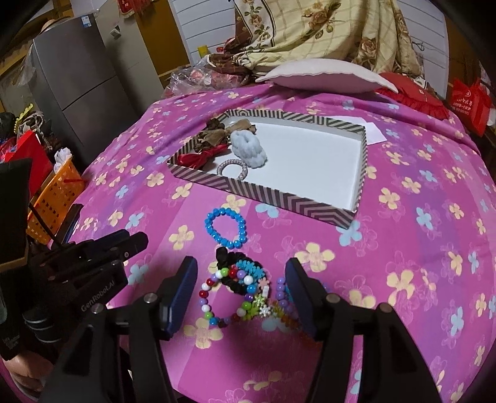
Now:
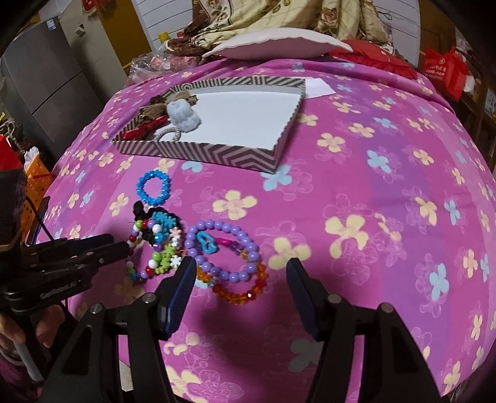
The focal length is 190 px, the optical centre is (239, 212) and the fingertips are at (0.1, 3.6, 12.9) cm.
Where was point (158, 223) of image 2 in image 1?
[248, 274]
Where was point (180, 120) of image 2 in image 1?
[250, 156]
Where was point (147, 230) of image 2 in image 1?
[232, 278]
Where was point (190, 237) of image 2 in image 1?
[281, 289]
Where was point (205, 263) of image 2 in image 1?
[288, 307]
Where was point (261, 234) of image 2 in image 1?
[339, 286]
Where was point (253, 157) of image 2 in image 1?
[335, 215]
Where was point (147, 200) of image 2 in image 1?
[222, 241]
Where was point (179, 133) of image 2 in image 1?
[246, 168]
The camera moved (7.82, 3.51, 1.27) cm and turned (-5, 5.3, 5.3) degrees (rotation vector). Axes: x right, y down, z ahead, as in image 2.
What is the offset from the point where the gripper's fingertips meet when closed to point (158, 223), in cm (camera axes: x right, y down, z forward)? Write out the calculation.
In image 1: (248, 274)
Lens distortion: too large to triangulate
Depth by eye ≈ 18.2 cm
Right of the camera ≈ -8.3 cm
Down from the camera ≈ 1.1 cm
Offset = (right, down, depth) - fingertips = (-8.3, 1.1, 18.2) - (0.1, 3.6, 12.9) = (-8.4, -2.5, 5.3) cm
Would the fingertips close on that exact spot? no
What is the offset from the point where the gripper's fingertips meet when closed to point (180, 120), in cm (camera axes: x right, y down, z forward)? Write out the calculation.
In image 1: (250, 156)
Lens distortion: too large to triangulate
Depth by eye ≈ 27.7 cm
Right of the camera ≈ -9.7 cm
Down from the camera ≈ -15.1 cm
Offset = (right, down, depth) - fingertips = (-9.7, -15.1, 27.7) - (0.1, 3.6, 12.9) = (-9.8, -18.7, 14.8) cm
Would the fingertips close on that exact spot? no
